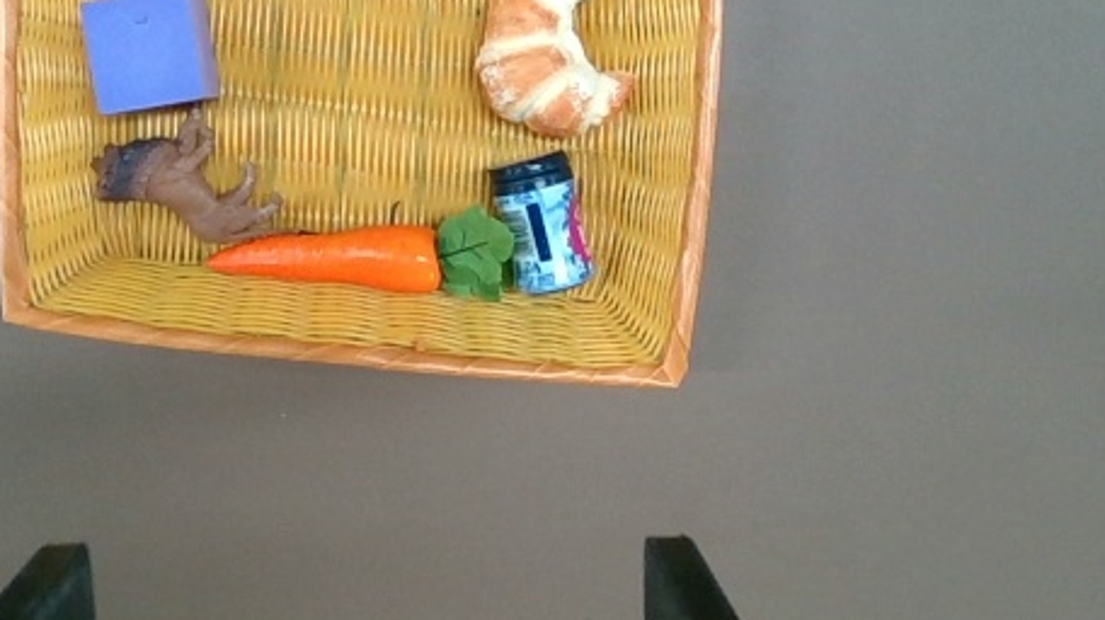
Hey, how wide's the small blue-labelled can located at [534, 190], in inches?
1.5
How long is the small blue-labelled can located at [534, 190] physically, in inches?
3.0
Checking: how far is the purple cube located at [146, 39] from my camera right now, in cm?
50.0
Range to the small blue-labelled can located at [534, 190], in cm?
53.5
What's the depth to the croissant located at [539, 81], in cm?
52.3
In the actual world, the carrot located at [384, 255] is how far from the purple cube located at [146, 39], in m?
0.178
